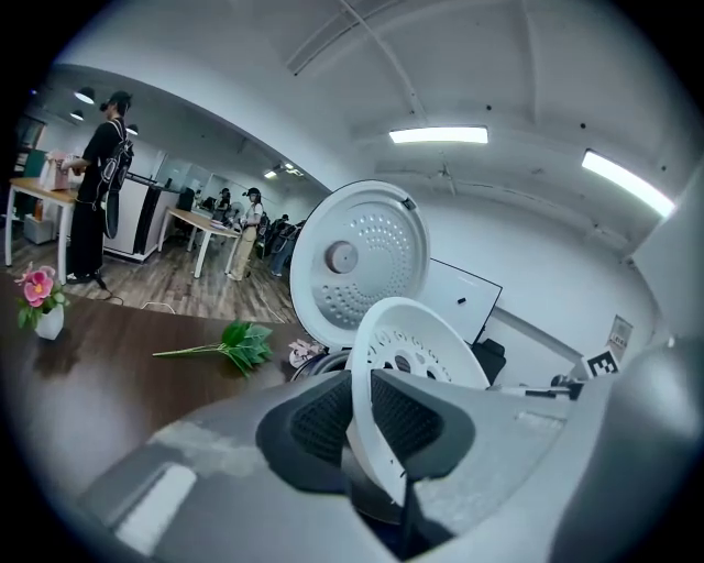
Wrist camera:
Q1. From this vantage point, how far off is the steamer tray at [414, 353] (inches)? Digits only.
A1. 7.0

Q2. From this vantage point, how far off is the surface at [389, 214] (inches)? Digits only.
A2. 9.4

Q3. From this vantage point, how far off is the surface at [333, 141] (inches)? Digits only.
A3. 85.9

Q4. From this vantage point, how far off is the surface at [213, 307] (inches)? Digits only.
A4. 57.8

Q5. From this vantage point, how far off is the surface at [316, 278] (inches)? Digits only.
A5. 7.9

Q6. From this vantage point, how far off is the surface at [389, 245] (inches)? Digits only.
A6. 10.2

